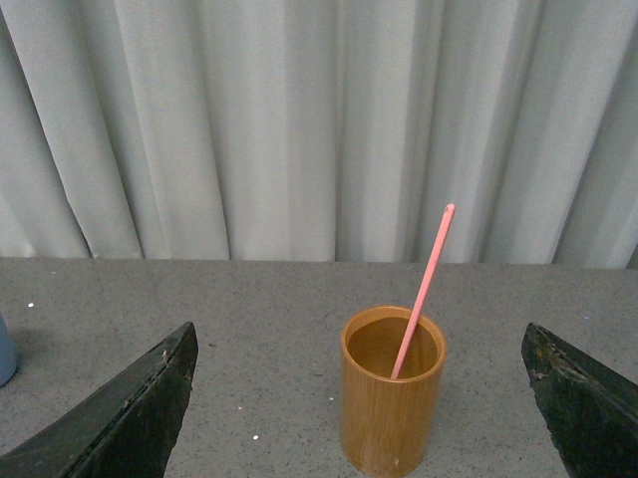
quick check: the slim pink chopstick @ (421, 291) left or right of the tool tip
right
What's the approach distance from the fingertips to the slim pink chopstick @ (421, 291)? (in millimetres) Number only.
169
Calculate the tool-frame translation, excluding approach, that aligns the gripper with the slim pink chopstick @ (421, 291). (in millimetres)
right by 69 and down by 114
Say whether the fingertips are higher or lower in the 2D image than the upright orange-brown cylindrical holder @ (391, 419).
higher
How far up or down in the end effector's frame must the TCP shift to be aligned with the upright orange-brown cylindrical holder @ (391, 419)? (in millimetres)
down by 193
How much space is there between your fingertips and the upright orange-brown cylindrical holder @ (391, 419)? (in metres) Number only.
0.229
